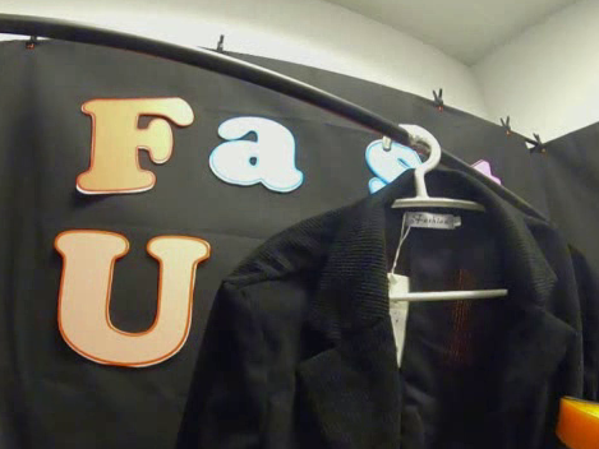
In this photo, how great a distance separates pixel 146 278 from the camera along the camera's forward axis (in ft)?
2.733

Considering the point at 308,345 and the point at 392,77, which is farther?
the point at 392,77

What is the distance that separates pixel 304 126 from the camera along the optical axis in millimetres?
1104

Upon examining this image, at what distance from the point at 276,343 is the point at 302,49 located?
165.9 cm

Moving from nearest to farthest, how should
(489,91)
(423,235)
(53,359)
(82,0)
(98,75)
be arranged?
(423,235)
(53,359)
(98,75)
(82,0)
(489,91)

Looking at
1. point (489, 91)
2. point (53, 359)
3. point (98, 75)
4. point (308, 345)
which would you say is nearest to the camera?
point (308, 345)

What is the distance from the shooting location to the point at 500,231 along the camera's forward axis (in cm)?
34.8

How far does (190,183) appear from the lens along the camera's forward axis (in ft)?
3.088

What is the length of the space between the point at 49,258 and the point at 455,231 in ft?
2.674

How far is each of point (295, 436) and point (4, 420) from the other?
0.804 meters

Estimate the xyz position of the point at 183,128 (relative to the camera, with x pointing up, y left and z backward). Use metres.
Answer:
(0.285, 0.281, -0.986)

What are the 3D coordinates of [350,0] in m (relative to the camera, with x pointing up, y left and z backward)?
(1.370, -0.360, -1.893)

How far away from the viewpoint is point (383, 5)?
1.919m

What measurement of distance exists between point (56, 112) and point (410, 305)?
3.207 ft

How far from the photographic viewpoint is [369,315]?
31.2 cm

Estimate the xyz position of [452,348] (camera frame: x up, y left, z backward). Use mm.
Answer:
(-119, -145, -339)

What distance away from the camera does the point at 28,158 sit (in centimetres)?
83.8

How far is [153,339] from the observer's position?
0.790 metres

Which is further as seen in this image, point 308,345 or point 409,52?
point 409,52

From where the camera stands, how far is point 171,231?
886mm

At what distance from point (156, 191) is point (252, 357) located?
0.709 metres

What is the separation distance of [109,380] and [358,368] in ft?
2.231

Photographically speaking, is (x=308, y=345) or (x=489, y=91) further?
(x=489, y=91)
